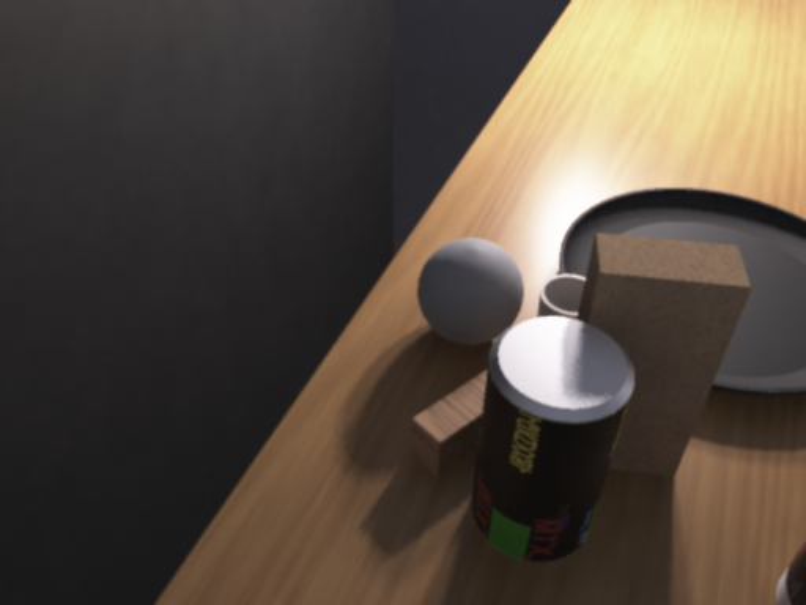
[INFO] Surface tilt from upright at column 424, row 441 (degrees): 1°
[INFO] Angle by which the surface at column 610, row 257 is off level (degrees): 0°
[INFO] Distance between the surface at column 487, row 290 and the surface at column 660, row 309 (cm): 13.4 centimetres
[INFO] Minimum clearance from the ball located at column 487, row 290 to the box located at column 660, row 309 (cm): 5.9 centimetres
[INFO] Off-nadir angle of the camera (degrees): 49°
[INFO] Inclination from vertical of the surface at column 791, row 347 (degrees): 90°
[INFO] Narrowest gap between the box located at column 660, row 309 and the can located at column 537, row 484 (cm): 0.6 centimetres
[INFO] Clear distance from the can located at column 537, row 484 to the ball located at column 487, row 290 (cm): 8.2 centimetres
